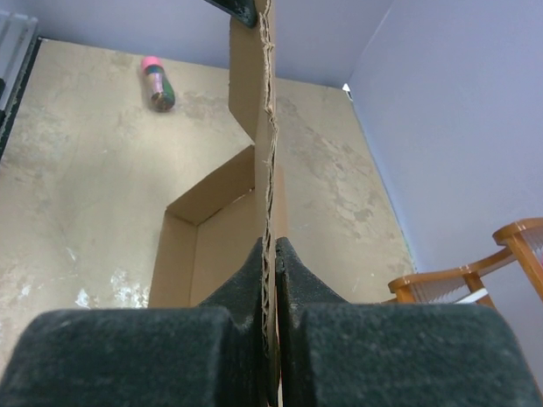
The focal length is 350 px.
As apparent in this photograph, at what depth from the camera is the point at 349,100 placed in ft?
2.956

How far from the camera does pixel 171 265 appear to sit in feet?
1.509

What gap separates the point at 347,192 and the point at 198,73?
0.425 meters

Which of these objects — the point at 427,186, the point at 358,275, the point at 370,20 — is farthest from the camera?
the point at 370,20

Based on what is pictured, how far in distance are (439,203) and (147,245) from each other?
0.514 metres

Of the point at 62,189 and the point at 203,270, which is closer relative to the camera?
the point at 203,270

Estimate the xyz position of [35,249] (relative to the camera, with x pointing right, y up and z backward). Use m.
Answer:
(-0.326, -0.063, -0.472)

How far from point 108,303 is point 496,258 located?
1.658ft

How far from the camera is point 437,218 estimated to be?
63.0 centimetres

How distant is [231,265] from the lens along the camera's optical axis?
16.71 inches

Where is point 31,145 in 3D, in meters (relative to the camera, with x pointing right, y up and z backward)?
(-0.390, 0.094, -0.557)

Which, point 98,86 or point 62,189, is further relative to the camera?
point 98,86

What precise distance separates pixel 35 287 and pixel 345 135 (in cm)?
66.7

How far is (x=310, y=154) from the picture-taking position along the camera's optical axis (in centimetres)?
74.1

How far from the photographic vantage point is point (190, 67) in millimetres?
783

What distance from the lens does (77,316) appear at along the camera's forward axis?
0.112 feet

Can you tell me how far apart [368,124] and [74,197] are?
0.654m

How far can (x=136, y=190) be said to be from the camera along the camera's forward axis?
1.869 ft

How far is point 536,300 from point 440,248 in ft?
0.578

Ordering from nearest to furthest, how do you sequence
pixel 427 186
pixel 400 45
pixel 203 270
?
pixel 203 270 < pixel 427 186 < pixel 400 45

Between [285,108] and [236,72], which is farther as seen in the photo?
[285,108]

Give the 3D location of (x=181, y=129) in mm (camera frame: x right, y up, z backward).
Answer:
(-175, 145, -672)

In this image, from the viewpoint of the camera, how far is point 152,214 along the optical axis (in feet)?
1.821
